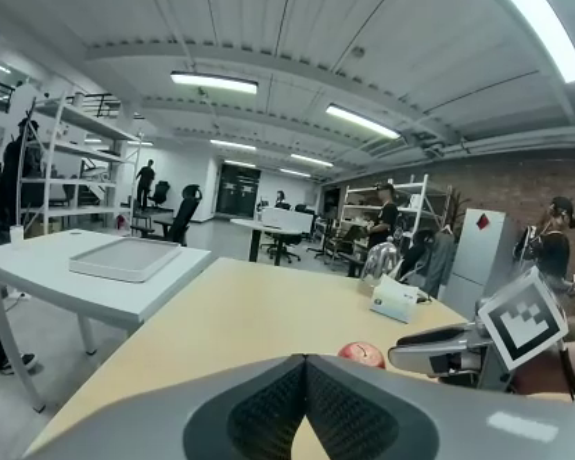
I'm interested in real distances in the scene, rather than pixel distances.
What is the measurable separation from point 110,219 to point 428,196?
5942mm

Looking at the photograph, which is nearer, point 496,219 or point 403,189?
point 496,219

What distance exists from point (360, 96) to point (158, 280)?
2983mm

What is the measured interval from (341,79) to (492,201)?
2634 mm

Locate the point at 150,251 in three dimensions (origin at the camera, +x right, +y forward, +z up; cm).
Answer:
(-50.8, 70.4, -6.9)

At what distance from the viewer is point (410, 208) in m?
3.09

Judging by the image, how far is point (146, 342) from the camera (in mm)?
298

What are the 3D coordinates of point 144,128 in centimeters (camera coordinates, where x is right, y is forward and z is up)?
(-381.8, 490.5, 280.7)

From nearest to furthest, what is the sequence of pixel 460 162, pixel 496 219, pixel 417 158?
pixel 496 219
pixel 460 162
pixel 417 158

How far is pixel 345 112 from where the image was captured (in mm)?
2688

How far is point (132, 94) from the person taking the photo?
325.1 centimetres

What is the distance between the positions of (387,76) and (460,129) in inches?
61.94

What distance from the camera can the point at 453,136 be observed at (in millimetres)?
2710

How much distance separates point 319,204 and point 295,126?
6.644 feet

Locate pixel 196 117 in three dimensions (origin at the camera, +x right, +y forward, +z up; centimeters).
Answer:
(-210.5, 445.9, 263.1)

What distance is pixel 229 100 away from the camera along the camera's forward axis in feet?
12.10

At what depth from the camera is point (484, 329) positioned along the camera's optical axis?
0.14 meters

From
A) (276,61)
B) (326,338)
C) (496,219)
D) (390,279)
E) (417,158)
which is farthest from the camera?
(417,158)

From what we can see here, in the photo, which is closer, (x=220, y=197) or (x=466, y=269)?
(x=466, y=269)

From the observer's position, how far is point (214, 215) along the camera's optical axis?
5.42m

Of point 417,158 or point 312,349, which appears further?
point 417,158

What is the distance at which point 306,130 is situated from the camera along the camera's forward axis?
4.29 m

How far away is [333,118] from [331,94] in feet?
2.64
